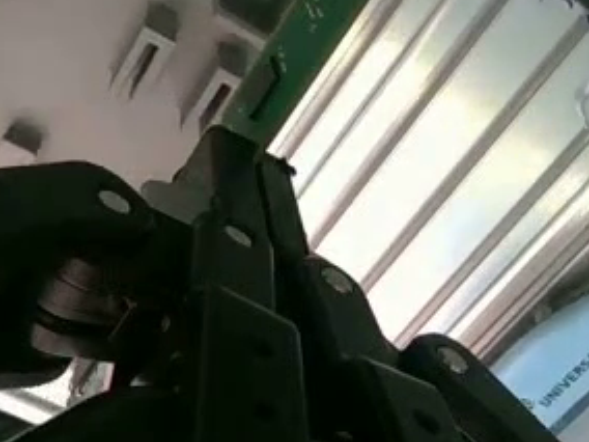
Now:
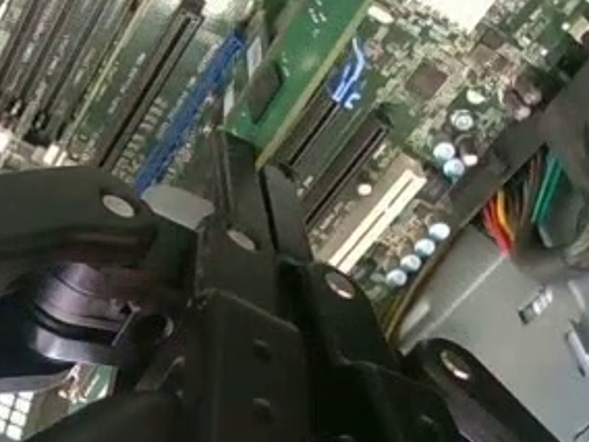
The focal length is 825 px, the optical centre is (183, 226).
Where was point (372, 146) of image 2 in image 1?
out of view
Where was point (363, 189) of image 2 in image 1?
out of view
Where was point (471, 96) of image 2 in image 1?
out of view
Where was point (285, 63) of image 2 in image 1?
moved
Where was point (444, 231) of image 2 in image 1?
out of view
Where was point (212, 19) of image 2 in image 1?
out of view
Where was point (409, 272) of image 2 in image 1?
out of view
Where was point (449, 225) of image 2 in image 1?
out of view
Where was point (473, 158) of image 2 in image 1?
out of view
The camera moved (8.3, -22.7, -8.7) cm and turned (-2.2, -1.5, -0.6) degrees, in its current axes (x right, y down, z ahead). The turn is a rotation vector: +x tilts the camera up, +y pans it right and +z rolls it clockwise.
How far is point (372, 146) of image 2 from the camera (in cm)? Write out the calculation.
Match in image 1: out of view, so can't triangulate
Depth ~ 30.5 cm
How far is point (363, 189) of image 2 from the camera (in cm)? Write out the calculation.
Match in image 1: out of view, so can't triangulate
Depth ~ 31.2 cm
